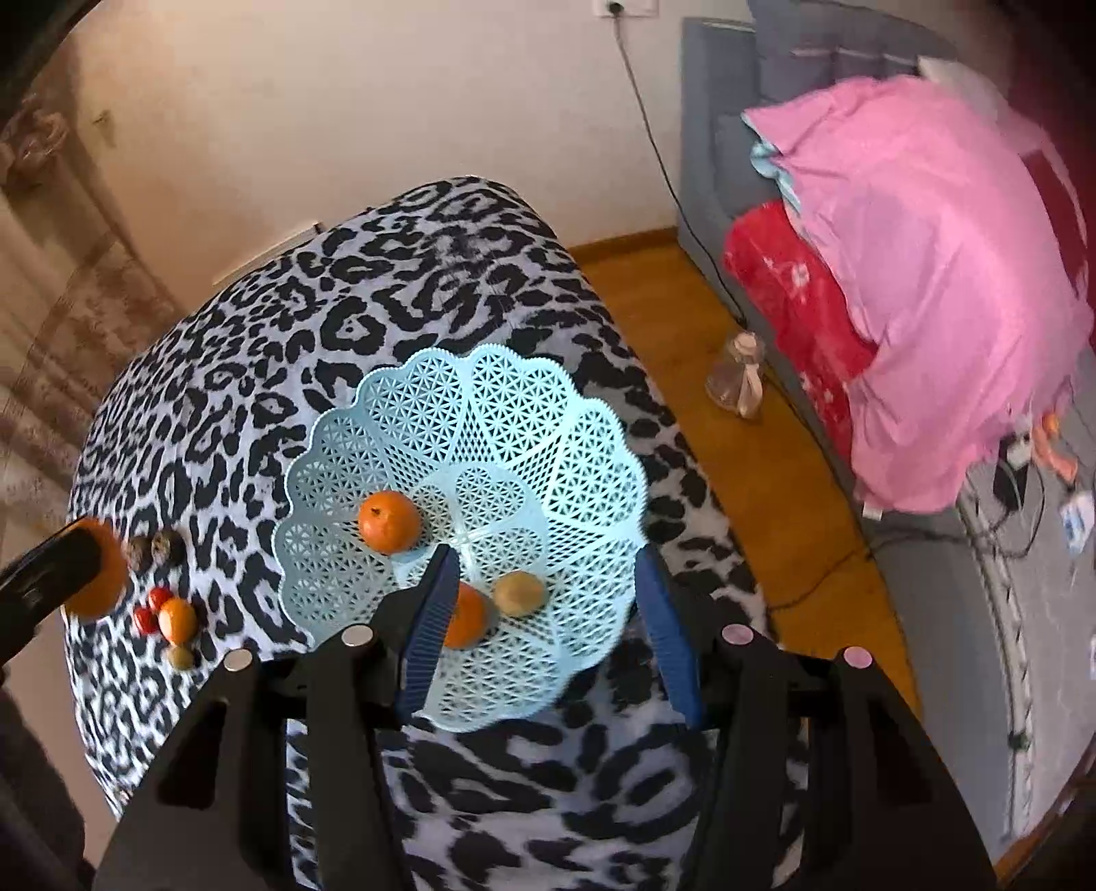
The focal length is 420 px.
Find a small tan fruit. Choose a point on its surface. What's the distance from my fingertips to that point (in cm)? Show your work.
Where the fingertips would meet: pixel (546, 566), depth ≈ 12.9 cm
Small tan fruit: pixel (521, 593), depth ≈ 22.1 cm
Forward = object depth - fingertip depth = 22.1 - 12.9 = 9.2 cm
Right of the fingertips ≈ -1.3 cm
Down from the fingertips ≈ 4.2 cm
Total distance = √(forward² + right² + down²) = √(9.2² + (-1.3)² + 4.2²) = 10.2 cm
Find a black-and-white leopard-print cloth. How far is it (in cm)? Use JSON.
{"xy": [384, 288], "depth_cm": 36.4}
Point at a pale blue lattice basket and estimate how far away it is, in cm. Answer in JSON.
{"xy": [521, 412], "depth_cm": 26.5}
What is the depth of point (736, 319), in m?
1.162
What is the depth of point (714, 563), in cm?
23.4
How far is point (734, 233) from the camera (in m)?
0.972
